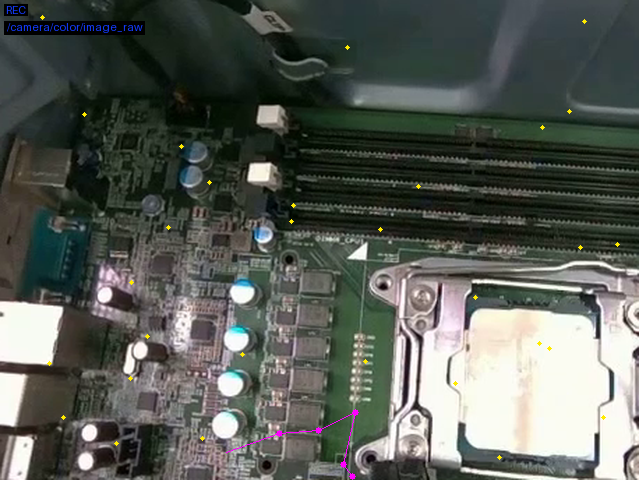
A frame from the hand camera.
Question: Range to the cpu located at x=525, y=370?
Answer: About 164 millimetres.

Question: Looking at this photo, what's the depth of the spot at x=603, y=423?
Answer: About 158 millimetres.

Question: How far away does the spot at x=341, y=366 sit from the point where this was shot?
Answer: About 178 millimetres.

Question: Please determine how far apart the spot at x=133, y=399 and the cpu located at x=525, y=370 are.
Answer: About 126 millimetres.

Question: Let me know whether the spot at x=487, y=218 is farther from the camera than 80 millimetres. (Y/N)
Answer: Y.

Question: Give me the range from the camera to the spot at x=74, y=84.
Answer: About 162 millimetres.

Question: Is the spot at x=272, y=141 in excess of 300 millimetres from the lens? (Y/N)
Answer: N.

